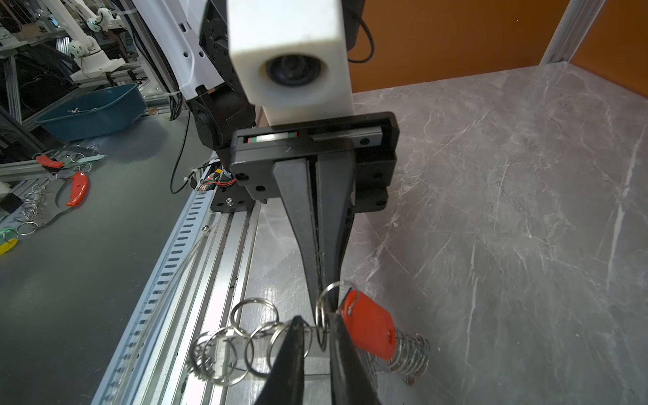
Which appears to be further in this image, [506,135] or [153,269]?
[506,135]

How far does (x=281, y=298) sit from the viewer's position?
26.3cm

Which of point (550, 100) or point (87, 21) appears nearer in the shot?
point (550, 100)

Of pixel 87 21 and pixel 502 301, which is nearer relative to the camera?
pixel 502 301

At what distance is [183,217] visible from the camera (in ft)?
1.220

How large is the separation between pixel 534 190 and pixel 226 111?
1.444ft

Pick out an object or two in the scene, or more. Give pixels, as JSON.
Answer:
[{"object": "wire coil", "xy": [410, 350]}]

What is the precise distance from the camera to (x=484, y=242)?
0.275m

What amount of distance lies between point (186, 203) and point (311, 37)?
0.400 m

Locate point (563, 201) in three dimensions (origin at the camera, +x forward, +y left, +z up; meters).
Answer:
(0.297, -0.324, -0.009)

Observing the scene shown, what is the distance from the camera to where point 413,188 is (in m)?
0.347

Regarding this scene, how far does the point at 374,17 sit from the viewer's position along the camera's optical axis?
1.731ft

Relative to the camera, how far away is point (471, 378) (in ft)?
0.643

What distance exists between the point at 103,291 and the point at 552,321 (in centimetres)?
51.2

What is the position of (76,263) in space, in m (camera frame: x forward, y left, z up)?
(0.337, 0.356, -0.095)

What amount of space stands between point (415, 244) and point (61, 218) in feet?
1.953

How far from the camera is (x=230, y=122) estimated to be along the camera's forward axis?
32.6cm

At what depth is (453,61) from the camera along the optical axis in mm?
591
